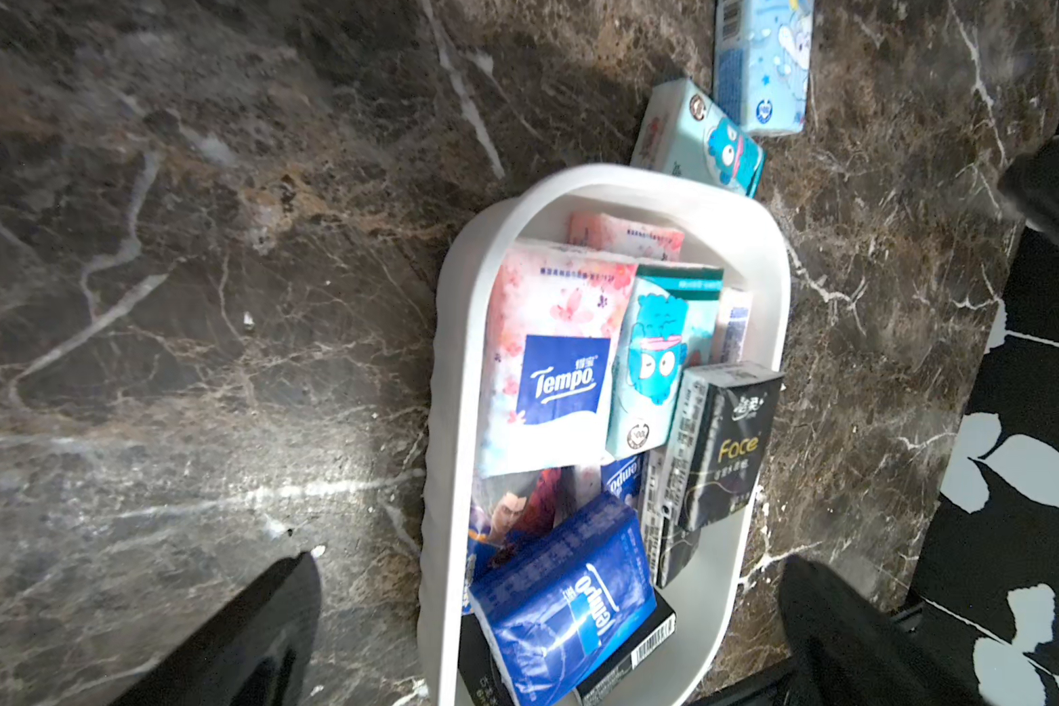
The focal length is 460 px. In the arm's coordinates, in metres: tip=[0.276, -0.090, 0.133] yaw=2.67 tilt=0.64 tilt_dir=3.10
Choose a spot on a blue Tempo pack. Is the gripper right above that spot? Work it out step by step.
Blue Tempo pack: at (559, 608)
Where the gripper would land: (464, 471)
Gap right in the image ~ 0.038 m
Gap up in the image ~ -0.070 m
Image right, in the arm's axes = (cos(yaw), sin(yaw)) = (cos(2.67), sin(2.67)) = (-0.891, 0.454)
Image up, in the arm's axes = (-sin(yaw), cos(yaw)) = (-0.454, -0.891)
Move = gap right * image right + gap up * image up = 0.038 * (-0.891, 0.454) + (-0.070) * (-0.454, -0.891) = (-0.002, 0.080) m
New position = tip + move = (0.276, -0.090) + (-0.002, 0.080) = (0.274, -0.010) m
Length of the move = sqrt((-0.002)**2 + 0.080**2) = 0.080 m
Lined up (within 0.02 m)? 0.080 >= 0.02, so no
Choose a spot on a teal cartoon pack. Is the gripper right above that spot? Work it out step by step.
Teal cartoon pack: at (668, 325)
Where the gripper would land: (464, 471)
Gap right in the image ~ 0.084 m
Gap up in the image ~ 0.032 m
Image right, in the arm's axes = (cos(yaw), sin(yaw)) = (cos(2.67), sin(2.67)) = (-0.891, 0.454)
Image up, in the arm's axes = (-sin(yaw), cos(yaw)) = (-0.454, -0.891)
Move = gap right * image right + gap up * image up = 0.084 * (-0.891, 0.454) + 0.032 * (-0.454, -0.891) = (-0.089, 0.010) m
New position = tip + move = (0.276, -0.090) + (-0.089, 0.010) = (0.187, -0.080) m
Length of the move = sqrt((-0.089)**2 + 0.010**2) = 0.090 m
Lined up (within 0.02 m)? 0.090 >= 0.02, so no
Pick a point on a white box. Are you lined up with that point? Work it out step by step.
White box: at (731, 232)
Where the gripper would land: (464, 471)
Gap right in the image ~ 0.133 m
Gap up in the image ~ 0.063 m
Image right, in the arm's axes = (cos(yaw), sin(yaw)) = (cos(2.67), sin(2.67)) = (-0.891, 0.454)
Image up, in the arm's axes = (-sin(yaw), cos(yaw)) = (-0.454, -0.891)
Move = gap right * image right + gap up * image up = 0.133 * (-0.891, 0.454) + 0.063 * (-0.454, -0.891) = (-0.147, 0.004) m
New position = tip + move = (0.276, -0.090) + (-0.147, 0.004) = (0.129, -0.086) m
Length of the move = sqrt((-0.147)**2 + 0.004**2) = 0.147 m
Lined up (within 0.02 m)? 0.147 >= 0.02, so no
